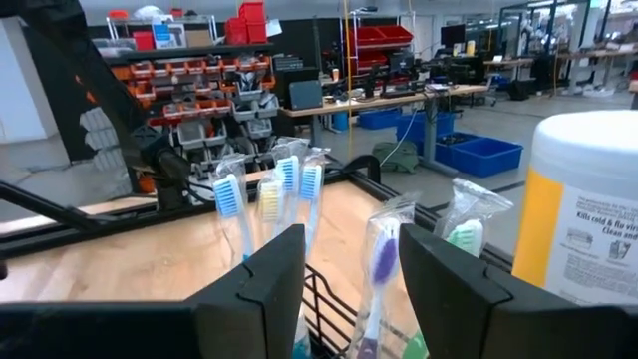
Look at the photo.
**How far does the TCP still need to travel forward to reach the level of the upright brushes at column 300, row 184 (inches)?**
5.5 inches in the pointing direction.

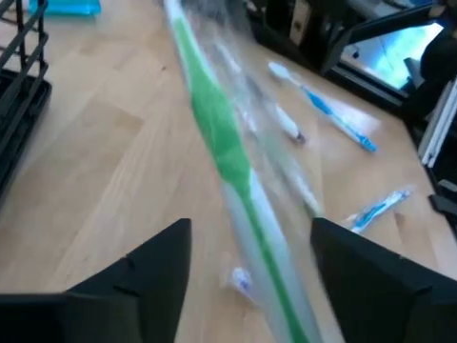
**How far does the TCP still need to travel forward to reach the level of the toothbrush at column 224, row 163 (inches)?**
6.4 inches in the pointing direction.

